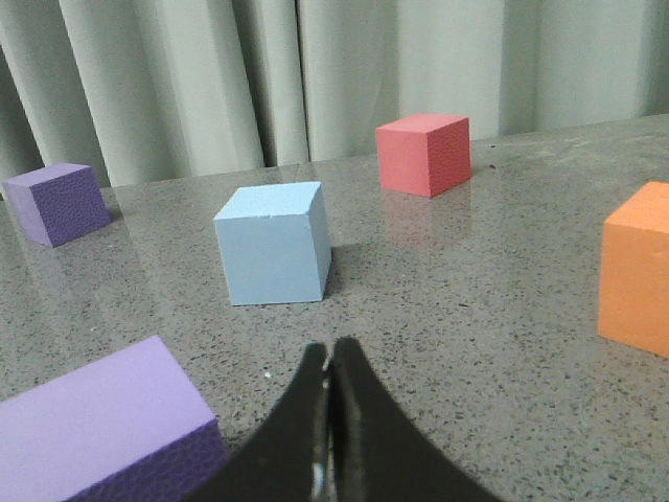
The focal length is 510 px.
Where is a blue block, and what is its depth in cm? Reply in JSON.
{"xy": [270, 227], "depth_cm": 30.7}
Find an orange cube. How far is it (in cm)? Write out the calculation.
Position in the image: (635, 246)
Edges: (633, 196), (633, 345)
Size in the image = 345 - 196 = 149 px
Real size: about 7.1 cm
Depth = focal length * real size / size in the image = 510 * 7.1 / 149 = 24.3 cm
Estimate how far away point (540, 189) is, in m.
0.443
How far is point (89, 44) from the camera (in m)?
0.584
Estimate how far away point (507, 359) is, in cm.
25.0
